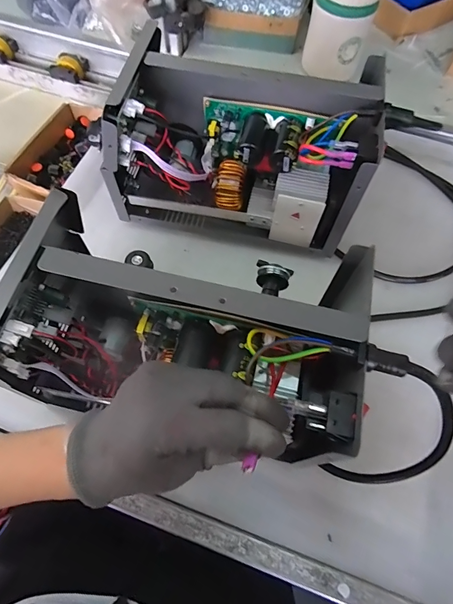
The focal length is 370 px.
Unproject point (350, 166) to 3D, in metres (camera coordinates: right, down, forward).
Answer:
(0.115, -0.126, 0.346)

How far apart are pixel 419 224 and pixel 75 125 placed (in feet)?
1.921

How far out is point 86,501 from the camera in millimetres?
225

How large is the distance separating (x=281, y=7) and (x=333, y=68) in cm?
13.8

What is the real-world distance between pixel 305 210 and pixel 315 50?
1.181 feet

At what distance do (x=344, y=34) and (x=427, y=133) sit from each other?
201mm

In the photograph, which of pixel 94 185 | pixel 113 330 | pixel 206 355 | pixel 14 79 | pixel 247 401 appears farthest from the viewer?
pixel 14 79

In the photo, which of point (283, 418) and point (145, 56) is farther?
point (145, 56)

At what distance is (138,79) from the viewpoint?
38.1 centimetres

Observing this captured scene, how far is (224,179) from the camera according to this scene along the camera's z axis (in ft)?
1.442

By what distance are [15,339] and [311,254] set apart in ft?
1.103

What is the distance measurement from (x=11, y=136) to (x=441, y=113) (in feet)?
2.442

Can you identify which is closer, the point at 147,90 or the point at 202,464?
the point at 202,464

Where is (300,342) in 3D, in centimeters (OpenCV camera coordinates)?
(5.1, 2.7, 25.2)

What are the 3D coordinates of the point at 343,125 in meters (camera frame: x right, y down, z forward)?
(0.114, -0.172, 0.362)

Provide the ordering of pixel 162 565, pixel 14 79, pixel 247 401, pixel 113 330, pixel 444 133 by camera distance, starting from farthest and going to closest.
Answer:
pixel 14 79, pixel 444 133, pixel 162 565, pixel 113 330, pixel 247 401

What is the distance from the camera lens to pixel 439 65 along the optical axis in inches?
26.20

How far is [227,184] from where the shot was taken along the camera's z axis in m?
0.441

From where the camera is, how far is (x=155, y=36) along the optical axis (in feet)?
1.334

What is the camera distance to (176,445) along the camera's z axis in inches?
7.91

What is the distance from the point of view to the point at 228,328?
0.292 m

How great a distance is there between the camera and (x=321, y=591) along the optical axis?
0.324m

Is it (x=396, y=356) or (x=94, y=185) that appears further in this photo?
(x=94, y=185)
